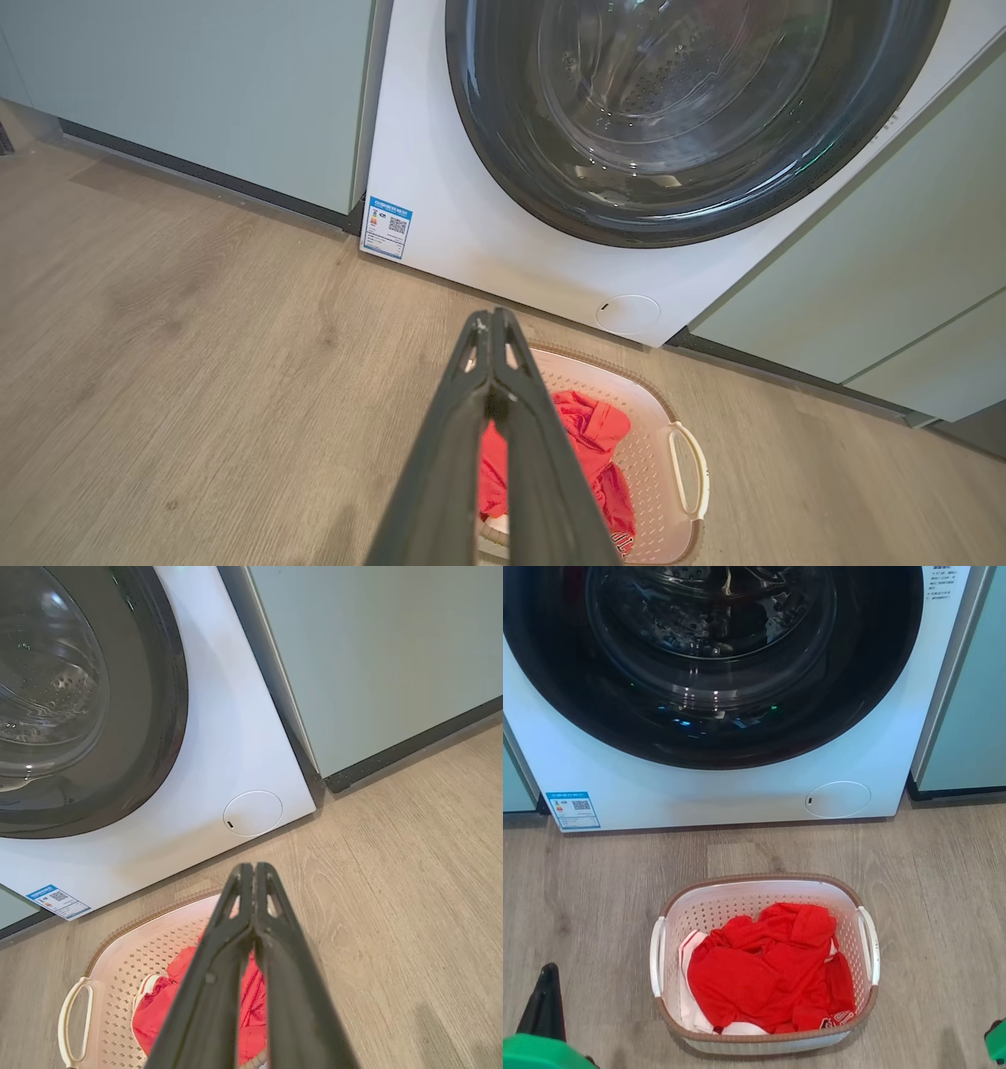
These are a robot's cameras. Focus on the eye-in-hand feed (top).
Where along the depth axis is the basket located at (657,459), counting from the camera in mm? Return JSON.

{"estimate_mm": 490}

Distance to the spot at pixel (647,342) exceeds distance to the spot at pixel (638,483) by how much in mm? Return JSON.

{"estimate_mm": 254}

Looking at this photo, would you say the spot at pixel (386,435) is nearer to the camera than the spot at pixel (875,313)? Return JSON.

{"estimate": true}

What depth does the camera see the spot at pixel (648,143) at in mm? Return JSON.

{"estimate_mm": 493}

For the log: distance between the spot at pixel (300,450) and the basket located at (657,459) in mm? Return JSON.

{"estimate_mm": 443}

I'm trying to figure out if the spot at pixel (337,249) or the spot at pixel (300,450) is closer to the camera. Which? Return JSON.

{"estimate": "spot at pixel (300,450)"}

